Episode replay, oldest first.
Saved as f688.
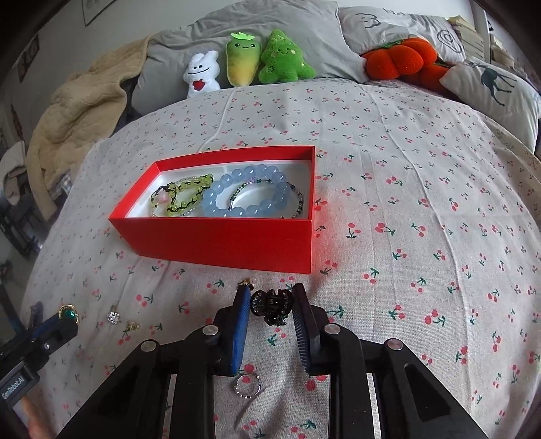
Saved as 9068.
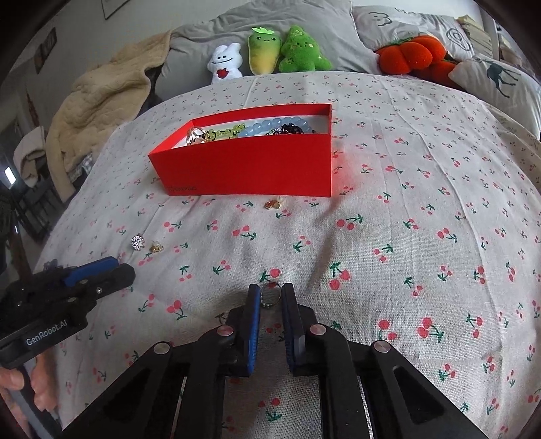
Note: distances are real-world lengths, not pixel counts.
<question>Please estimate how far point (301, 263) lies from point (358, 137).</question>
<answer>about 7.4 inches</answer>
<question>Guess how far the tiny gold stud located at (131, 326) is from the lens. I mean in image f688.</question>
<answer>about 5.5 inches</answer>
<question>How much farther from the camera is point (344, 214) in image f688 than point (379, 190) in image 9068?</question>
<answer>0.9 inches</answer>
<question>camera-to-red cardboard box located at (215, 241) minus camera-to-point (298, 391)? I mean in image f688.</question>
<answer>about 1.6 inches</answer>
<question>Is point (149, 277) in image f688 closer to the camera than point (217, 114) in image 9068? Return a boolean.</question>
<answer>true</answer>
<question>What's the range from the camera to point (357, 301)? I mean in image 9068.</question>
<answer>about 4.1 inches</answer>
